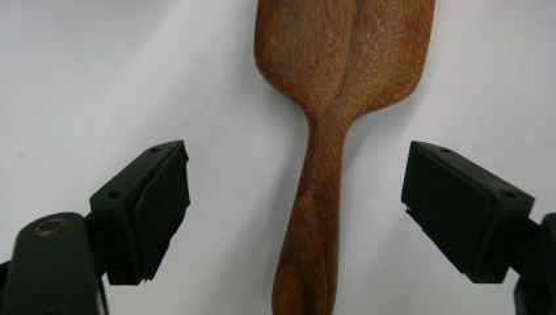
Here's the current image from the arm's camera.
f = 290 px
<question>Need depth of the spot at pixel (45, 251) from the camera. Answer in centimetres.</question>
<answer>5.6 centimetres</answer>
<question>Need depth of the spot at pixel (38, 85) from the camera. Answer in centimetres.</question>
<answer>16.6 centimetres</answer>
<question>Need depth of the spot at pixel (274, 74) from the camera. Answer in centimetres.</question>
<answer>13.3 centimetres</answer>
<question>Need depth of the spot at pixel (361, 13) from the camera. Answer in centimetres.</question>
<answer>12.4 centimetres</answer>
<question>Need depth of the spot at pixel (308, 66) from the camera. Answer in centimetres.</question>
<answer>12.8 centimetres</answer>
<question>Need depth of the spot at pixel (336, 189) from the camera. Answer in centimetres.</question>
<answer>13.3 centimetres</answer>
<question>Distance of the spot at pixel (550, 205) from the lens? Answer in centimetres.</question>
<answer>15.6 centimetres</answer>
